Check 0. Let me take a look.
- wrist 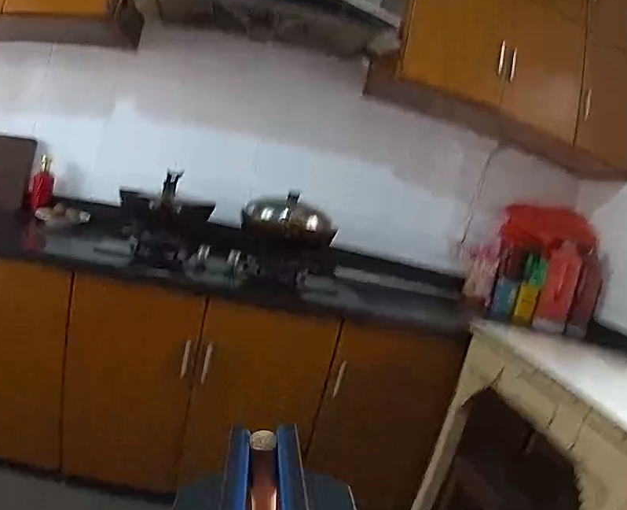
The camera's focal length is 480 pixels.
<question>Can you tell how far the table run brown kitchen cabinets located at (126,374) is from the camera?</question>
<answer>~1.22 metres</answer>
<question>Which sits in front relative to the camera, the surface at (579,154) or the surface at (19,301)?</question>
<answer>The surface at (19,301)</answer>
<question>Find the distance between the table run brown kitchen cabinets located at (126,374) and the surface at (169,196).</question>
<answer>~0.51 metres</answer>
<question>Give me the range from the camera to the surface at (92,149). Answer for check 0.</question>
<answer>~1.63 metres</answer>
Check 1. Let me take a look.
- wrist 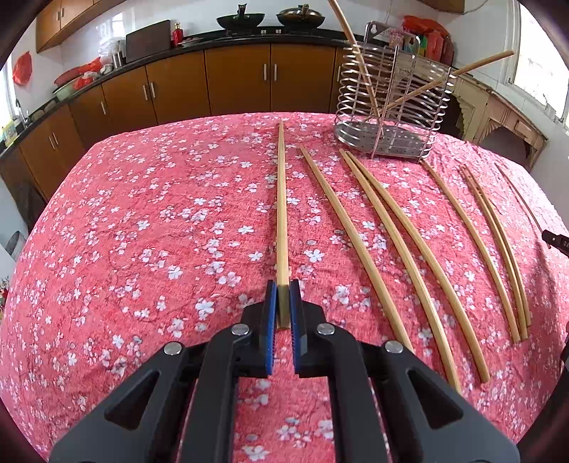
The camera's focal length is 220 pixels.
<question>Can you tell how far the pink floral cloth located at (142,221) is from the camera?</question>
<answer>~0.16 metres</answer>
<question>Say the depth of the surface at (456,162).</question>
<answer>~0.26 metres</answer>
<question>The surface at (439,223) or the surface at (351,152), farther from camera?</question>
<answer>The surface at (351,152)</answer>
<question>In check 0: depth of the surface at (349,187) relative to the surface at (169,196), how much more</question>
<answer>~0.50 metres</answer>
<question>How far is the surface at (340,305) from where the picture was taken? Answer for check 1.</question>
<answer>~0.12 metres</answer>
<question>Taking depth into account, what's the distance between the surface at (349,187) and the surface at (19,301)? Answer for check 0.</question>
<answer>~1.21 metres</answer>
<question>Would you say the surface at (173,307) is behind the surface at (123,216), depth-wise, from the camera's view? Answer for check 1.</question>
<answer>No</answer>
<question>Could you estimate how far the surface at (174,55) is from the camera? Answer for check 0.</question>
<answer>~1.64 metres</answer>
